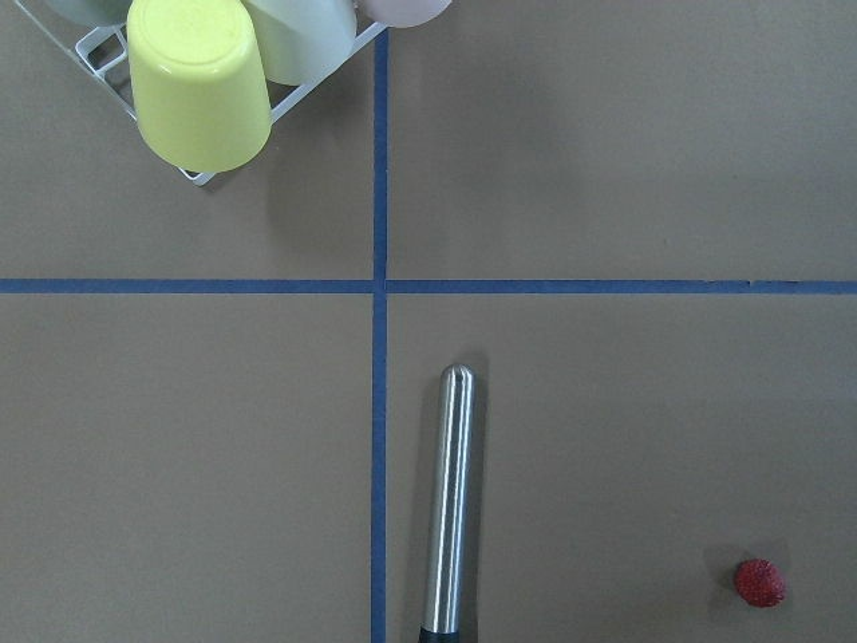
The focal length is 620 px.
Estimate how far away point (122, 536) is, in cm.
42.1
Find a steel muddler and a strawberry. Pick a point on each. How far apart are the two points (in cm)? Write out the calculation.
Steel muddler: pixel (450, 508), depth ≈ 41.3 cm
Strawberry: pixel (758, 583), depth ≈ 40.8 cm
Difference across the image ≈ 20.8 cm
Depth difference = 41.3 - 40.8 = 0.5 cm
Distance = √(difference across the image² + depth difference²) = √(20.8² + 0.5²) = 20.8 cm
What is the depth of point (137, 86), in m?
0.32
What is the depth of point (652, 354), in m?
0.44
